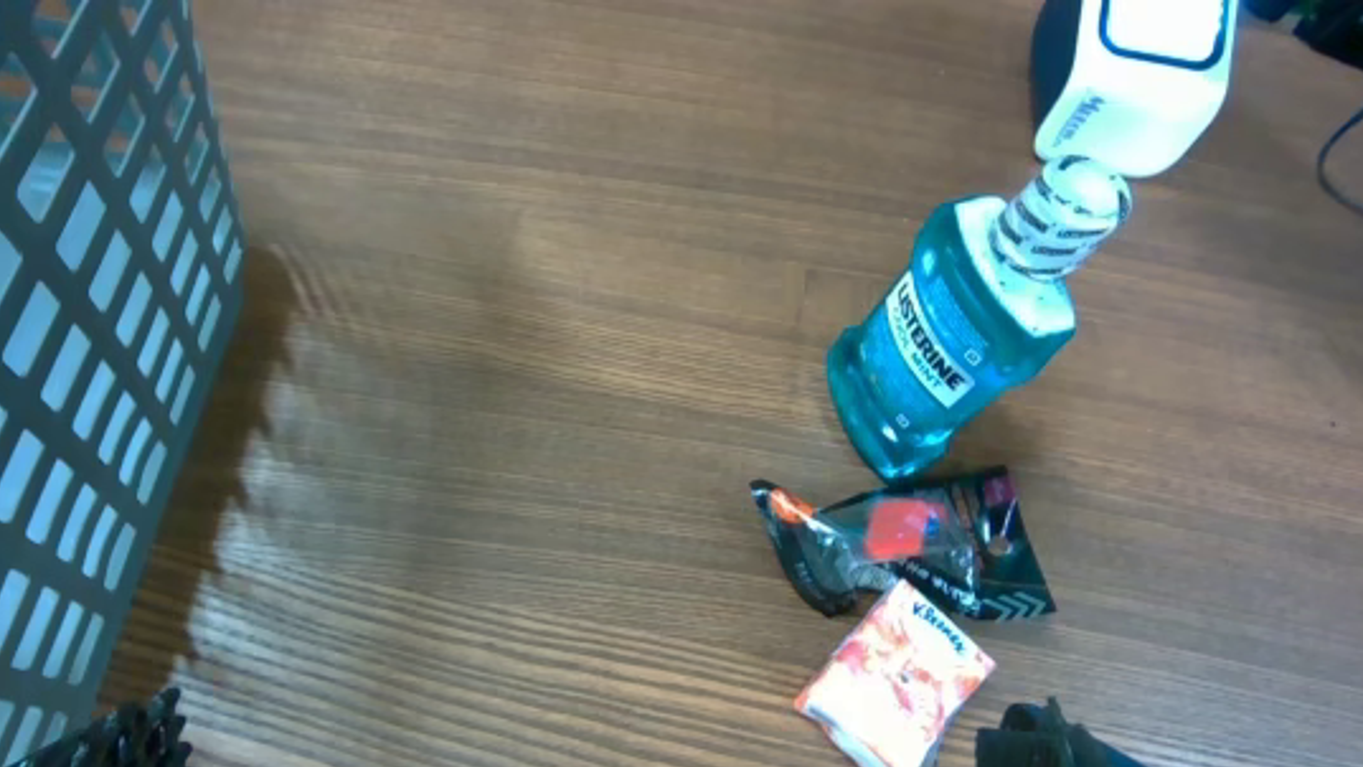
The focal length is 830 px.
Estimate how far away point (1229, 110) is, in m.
0.545
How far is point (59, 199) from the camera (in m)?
0.231
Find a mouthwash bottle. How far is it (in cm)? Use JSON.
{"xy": [970, 321], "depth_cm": 31.6}
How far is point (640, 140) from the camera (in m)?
0.493
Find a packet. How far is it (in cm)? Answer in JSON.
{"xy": [897, 681], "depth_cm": 34.5}
